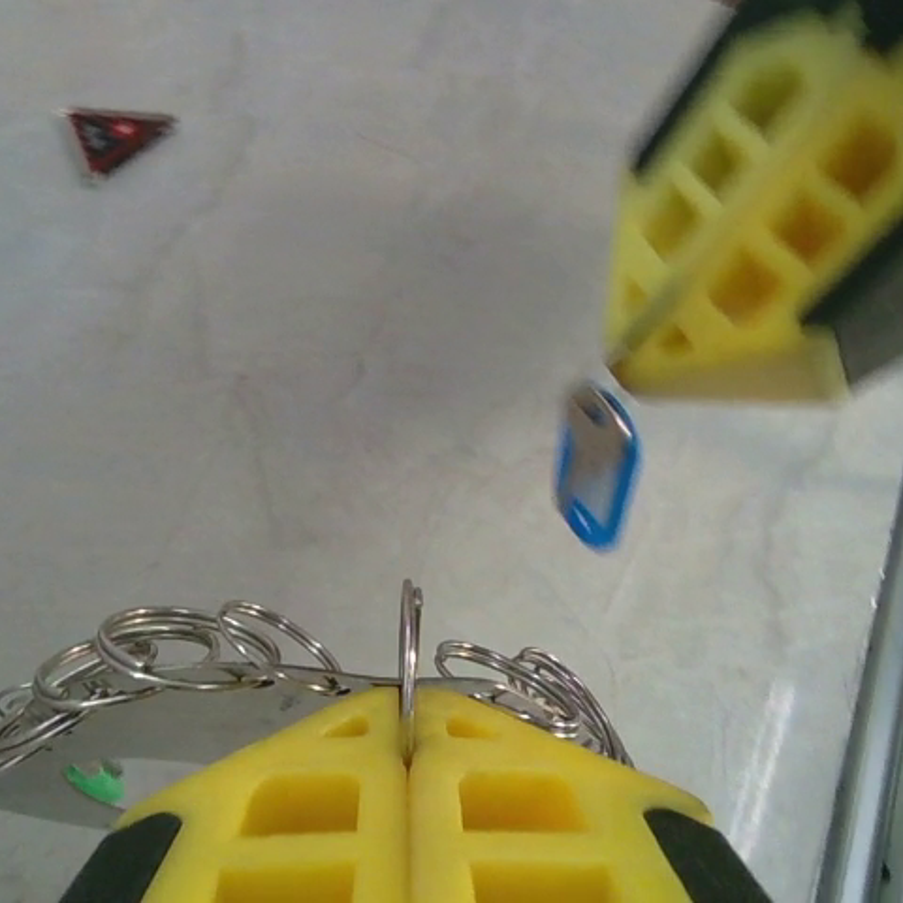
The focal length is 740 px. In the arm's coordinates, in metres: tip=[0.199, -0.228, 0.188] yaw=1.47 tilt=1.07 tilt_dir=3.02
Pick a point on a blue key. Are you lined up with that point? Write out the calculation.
Blue key: pixel (597, 465)
Going straight down, the gripper lands at: (388, 876)
Error right in the image ~ 0.043 m
Error up in the image ~ 0.065 m
Image right, in the arm's axes = (cos(yaw), sin(yaw)) = (cos(1.47), sin(1.47)) = (0.101, 0.995)
Image up, in the arm's axes = (-sin(yaw), cos(yaw)) = (-0.995, 0.101)
Move = error right * image right + error up * image up = 0.043 * (0.101, 0.995) + 0.065 * (-0.995, 0.101) = (-0.060, 0.049) m
New position = tip + move = (0.199, -0.228) + (-0.060, 0.049) = (0.139, -0.179) m
Distance to move = sqrt((-0.060)**2 + 0.049**2) = 0.077 m
Lined up (within 0.02 m)? 0.077 >= 0.02, so no
